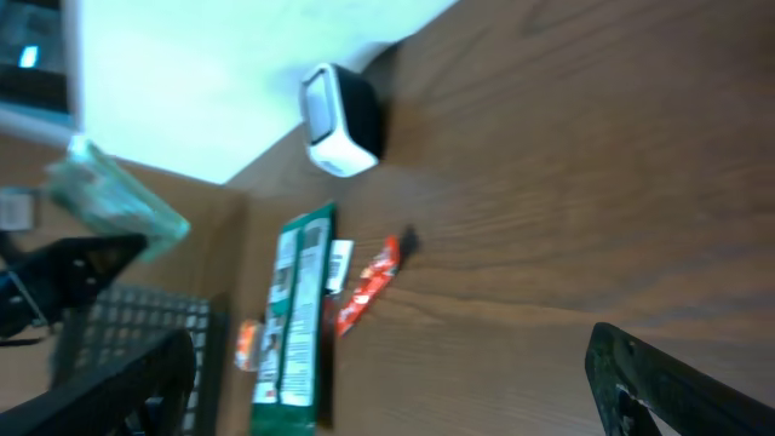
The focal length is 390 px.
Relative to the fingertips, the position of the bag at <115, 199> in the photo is higher.
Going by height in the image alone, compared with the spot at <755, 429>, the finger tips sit higher.
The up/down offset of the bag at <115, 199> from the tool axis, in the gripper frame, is 7.4 cm down.
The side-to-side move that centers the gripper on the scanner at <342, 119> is 5.2 cm left.
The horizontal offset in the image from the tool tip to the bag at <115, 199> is 26.9 cm left.
